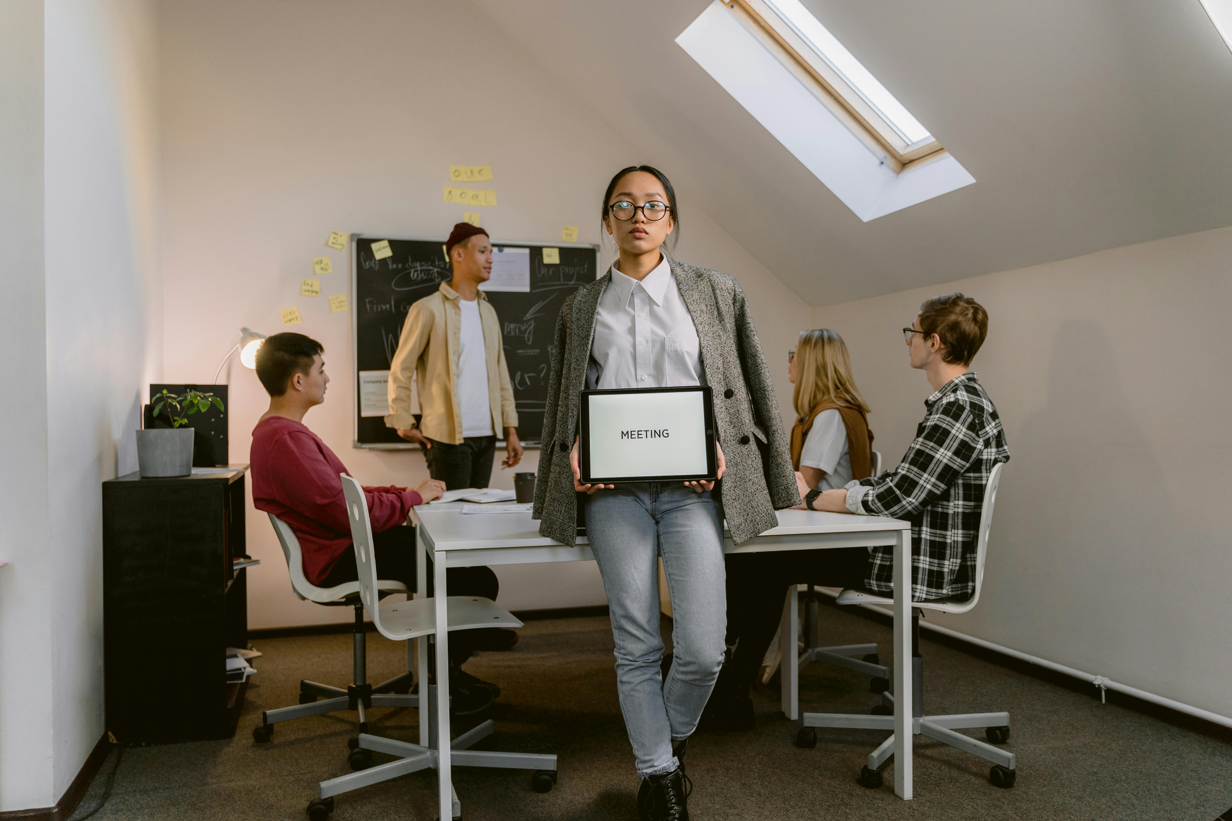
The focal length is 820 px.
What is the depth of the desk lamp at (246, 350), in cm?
329.5
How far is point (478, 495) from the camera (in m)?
2.684
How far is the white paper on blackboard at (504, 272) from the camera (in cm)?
404.7
